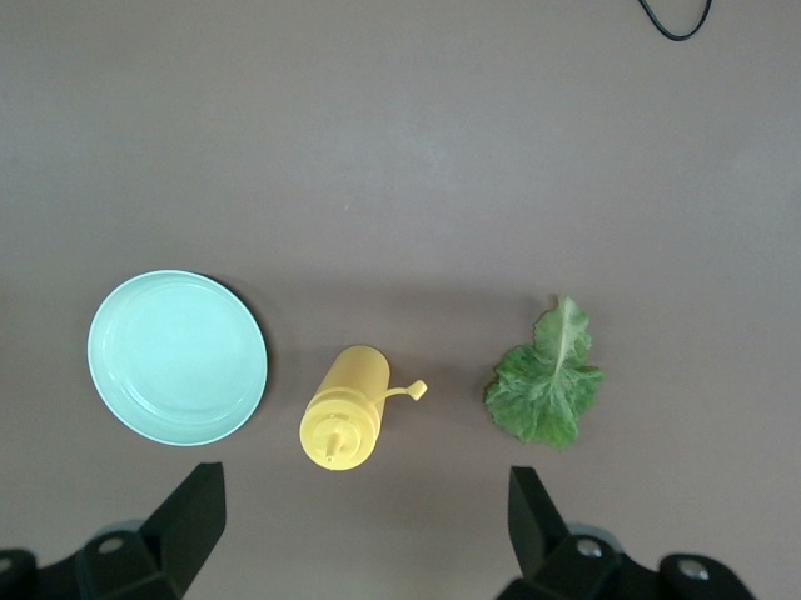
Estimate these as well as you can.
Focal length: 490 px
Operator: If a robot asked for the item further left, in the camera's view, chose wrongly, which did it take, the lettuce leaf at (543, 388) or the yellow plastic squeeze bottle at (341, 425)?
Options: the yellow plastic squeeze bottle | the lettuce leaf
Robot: the lettuce leaf
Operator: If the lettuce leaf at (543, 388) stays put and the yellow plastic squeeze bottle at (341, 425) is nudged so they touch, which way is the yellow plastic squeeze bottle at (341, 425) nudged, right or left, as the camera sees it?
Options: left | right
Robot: right
